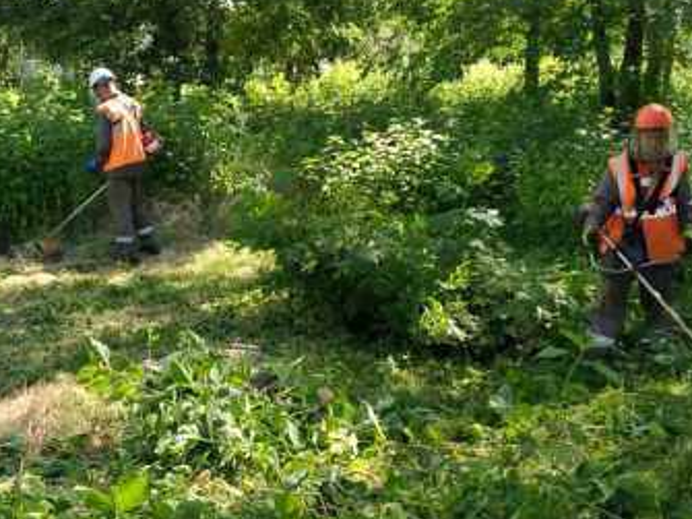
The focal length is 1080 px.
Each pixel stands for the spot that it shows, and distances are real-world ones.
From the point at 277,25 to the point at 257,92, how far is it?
12.3ft

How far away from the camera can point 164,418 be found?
17.1 feet

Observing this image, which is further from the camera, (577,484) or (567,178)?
(567,178)

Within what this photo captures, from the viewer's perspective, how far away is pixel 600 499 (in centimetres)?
438

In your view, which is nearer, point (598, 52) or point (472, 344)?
point (472, 344)

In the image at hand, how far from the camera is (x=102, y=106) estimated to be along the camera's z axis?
9.86 metres

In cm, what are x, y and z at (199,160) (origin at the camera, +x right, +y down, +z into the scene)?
(-158, -107, 1161)

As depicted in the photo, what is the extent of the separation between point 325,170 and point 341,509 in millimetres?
5044

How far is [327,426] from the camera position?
522cm

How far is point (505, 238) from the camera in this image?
363 inches

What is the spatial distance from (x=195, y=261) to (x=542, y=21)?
5.43 m

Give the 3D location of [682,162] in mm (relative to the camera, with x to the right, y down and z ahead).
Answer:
(2048, -591, 6666)

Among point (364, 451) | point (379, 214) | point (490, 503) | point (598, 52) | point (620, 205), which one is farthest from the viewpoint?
point (598, 52)

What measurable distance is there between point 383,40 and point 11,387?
13.0m

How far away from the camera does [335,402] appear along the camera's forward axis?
5.44 m

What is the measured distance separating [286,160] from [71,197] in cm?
235

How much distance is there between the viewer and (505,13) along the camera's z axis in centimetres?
1311

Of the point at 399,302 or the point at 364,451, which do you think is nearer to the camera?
the point at 364,451

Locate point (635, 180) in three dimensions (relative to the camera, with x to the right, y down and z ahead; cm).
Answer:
(176, -48, 668)

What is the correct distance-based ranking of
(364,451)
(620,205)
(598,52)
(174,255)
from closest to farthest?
(364,451) < (620,205) < (174,255) < (598,52)

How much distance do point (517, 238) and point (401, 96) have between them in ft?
16.4

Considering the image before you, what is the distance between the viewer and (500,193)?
33.6 ft

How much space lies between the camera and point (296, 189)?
894 centimetres
